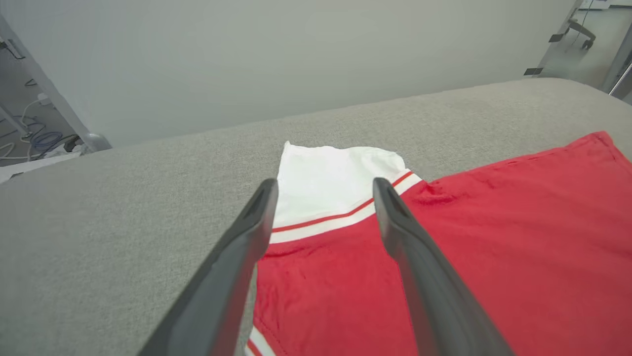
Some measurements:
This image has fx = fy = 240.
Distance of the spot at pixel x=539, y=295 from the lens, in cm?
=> 17.4 cm.
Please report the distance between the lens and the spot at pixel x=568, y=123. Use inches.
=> Its depth is about 13.4 in.
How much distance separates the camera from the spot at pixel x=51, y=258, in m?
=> Somewhere near 0.204 m.
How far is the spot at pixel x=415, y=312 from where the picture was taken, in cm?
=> I'd estimate 6.5 cm.
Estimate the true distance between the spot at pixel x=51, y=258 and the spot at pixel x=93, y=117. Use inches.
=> Just about 18.2 in.
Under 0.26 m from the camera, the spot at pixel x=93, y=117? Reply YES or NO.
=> NO.
